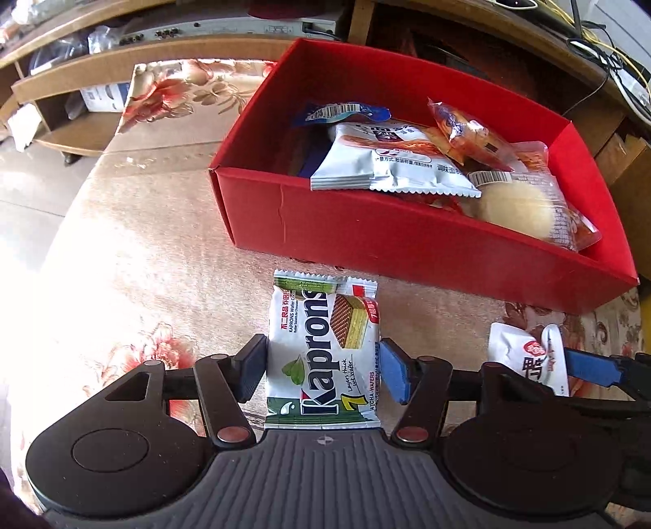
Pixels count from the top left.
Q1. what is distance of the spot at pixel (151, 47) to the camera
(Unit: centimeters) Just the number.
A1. 24.4

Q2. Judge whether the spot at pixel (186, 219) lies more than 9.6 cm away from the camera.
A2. yep

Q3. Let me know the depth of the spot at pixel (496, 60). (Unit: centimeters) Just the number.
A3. 28.7

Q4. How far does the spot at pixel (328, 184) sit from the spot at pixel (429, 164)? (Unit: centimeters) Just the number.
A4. 4.5

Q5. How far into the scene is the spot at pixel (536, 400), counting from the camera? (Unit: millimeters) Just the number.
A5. 64

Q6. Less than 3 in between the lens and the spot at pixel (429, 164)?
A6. nope

